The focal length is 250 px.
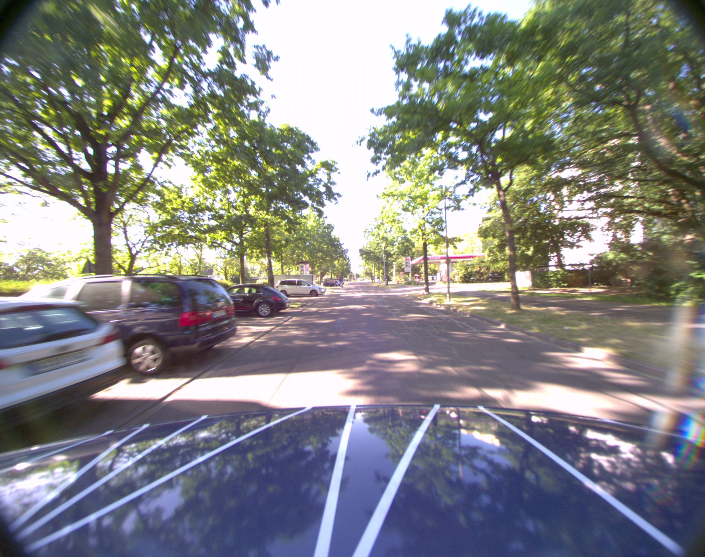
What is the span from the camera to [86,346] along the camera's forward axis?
2.92 meters

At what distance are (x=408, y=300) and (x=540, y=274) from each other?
12.7 metres

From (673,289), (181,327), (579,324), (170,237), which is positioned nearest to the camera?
(181,327)

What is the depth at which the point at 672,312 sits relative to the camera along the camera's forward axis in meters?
8.24

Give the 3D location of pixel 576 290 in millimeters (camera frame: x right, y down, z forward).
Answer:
(16622, 708, 18471)

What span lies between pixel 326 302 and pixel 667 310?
15.8m

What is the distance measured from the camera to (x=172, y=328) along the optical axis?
4125 millimetres

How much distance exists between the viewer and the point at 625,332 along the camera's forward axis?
6203 mm

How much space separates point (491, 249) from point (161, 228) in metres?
27.5

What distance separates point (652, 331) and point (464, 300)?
8507mm

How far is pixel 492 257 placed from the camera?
24.7 m

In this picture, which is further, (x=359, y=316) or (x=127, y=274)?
(x=127, y=274)

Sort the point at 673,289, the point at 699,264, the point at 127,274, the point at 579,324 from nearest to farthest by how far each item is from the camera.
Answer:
the point at 579,324 → the point at 699,264 → the point at 673,289 → the point at 127,274

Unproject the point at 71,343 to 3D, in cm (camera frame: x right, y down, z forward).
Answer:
(-321, 71, 281)

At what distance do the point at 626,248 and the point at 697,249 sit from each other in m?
3.45

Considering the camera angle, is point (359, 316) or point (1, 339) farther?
point (359, 316)

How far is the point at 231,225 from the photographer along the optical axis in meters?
11.5

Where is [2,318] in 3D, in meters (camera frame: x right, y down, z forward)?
(-3.61, 0.38, 2.55)

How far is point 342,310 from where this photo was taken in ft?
43.4

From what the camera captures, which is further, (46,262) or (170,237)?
(46,262)

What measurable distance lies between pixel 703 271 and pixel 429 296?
1170cm

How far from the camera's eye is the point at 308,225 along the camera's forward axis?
4011cm

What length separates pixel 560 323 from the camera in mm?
7613
